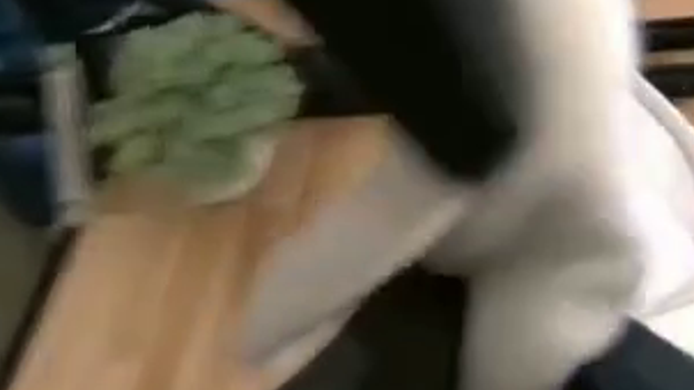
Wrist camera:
Input: Depth reading at the spot at pixel (421, 113)? Reply in plain English.
Output: I'd say 0.072m.
Input: Which one is more distant from the lens: the spot at pixel (492, 285) or the spot at pixel (258, 242)? Reply in plain English.
Output: Farther: the spot at pixel (258, 242)
Input: Distance from camera: which is greater, the spot at pixel (614, 255) or the spot at pixel (111, 370)? Reply in plain English.
Output: The spot at pixel (111, 370), by depth.
Input: the depth at the spot at pixel (476, 76)? Reply in plain English.
Output: Depth: 0.067m.
Input: From where this photo was taken, how far away is the spot at pixel (189, 76)? Reply in plain English.
Output: About 0.549m from the camera.
Input: What's the distance between the spot at pixel (492, 285) and the spot at pixel (258, 242)? Reply in plain English.
Output: I'd say 0.514m.
Input: What distance is there between the spot at pixel (111, 370) and the spot at pixel (189, 76)? Reply in plain English.
Output: Around 0.217m.
